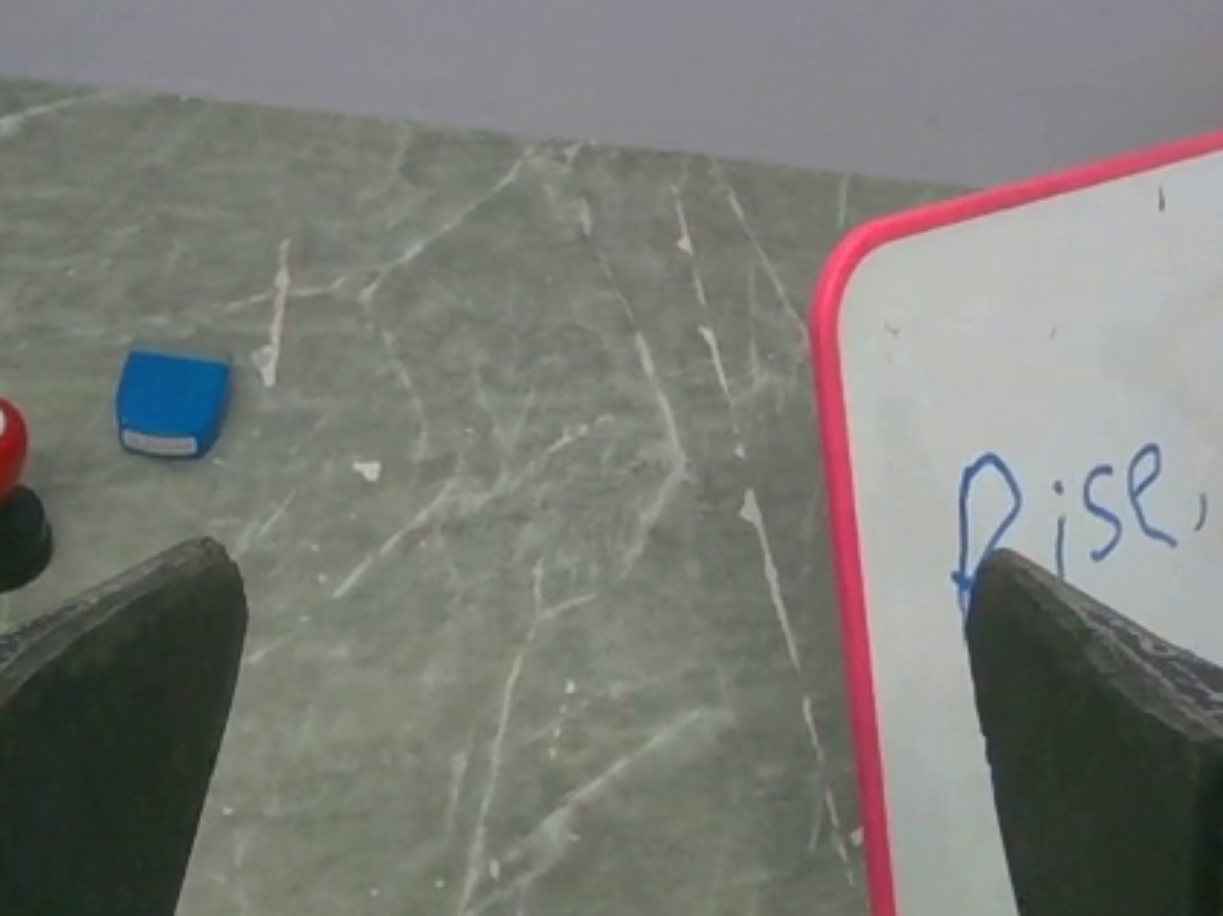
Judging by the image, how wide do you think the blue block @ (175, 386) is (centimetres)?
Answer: 4.5 cm
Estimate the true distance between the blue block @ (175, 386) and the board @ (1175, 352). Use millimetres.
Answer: 395 mm
